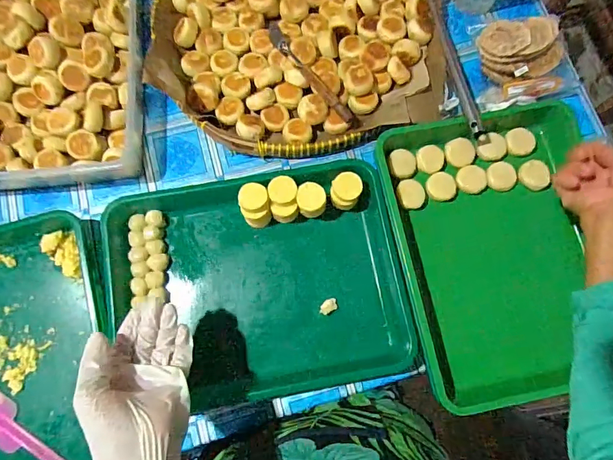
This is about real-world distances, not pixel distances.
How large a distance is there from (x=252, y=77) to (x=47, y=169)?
0.298m

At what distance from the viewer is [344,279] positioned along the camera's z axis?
0.536 meters

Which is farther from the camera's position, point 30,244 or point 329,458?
point 30,244

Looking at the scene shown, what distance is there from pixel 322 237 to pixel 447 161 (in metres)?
0.201

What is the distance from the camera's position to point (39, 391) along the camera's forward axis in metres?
0.500

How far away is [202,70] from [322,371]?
0.446m

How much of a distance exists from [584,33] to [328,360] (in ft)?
4.716

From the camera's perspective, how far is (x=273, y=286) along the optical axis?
1.751 feet

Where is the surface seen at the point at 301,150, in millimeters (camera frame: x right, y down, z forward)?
(-7, -109, 546)

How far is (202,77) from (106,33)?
5.51 inches

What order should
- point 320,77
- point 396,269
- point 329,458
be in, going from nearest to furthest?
point 329,458
point 396,269
point 320,77

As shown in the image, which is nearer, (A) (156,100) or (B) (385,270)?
(B) (385,270)

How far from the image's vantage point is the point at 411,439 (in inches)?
15.10

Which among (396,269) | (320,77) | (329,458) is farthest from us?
(320,77)

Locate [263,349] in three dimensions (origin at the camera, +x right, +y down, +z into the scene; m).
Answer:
(-0.054, 0.152, 0.513)

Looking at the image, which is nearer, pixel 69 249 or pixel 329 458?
pixel 329 458

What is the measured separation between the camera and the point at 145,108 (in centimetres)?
57.9

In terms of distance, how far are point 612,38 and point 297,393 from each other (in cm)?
140.2

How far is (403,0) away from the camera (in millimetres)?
598

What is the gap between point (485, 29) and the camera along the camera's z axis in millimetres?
602

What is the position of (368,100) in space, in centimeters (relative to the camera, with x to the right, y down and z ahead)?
(8.9, -18.4, 57.2)

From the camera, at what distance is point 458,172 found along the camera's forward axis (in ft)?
1.787

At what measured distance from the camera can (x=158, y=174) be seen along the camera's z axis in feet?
1.850
